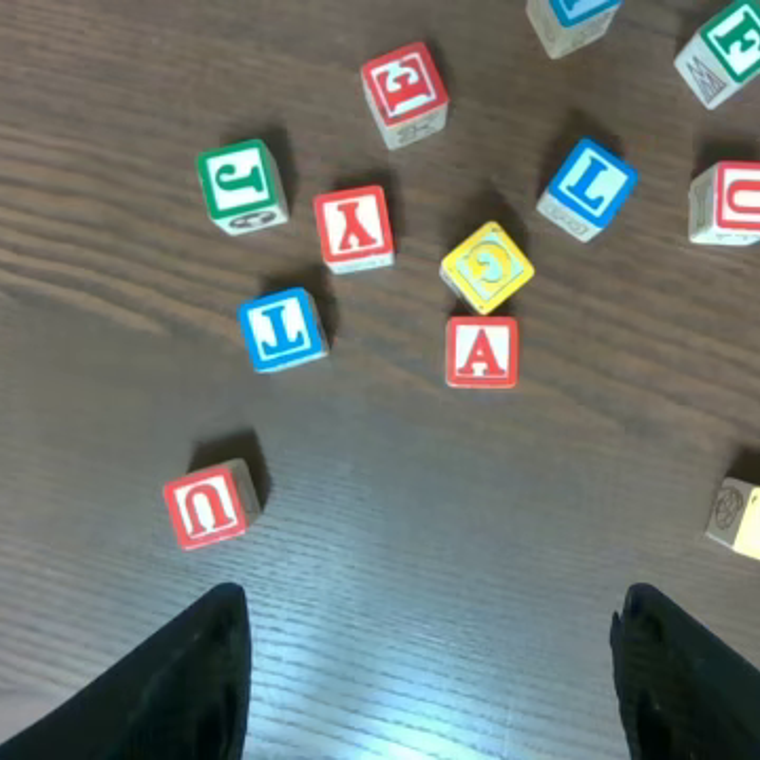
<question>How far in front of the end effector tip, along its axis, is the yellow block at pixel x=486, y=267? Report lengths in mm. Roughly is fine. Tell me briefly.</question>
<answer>Something like 218 mm.</answer>
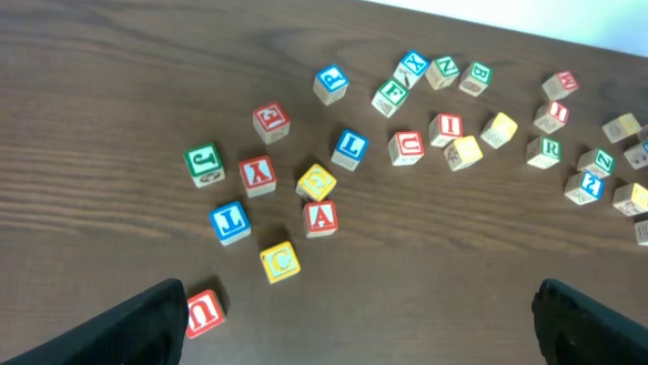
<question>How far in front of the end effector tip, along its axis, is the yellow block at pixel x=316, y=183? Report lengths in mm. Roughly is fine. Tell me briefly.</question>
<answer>Something like 259 mm.</answer>
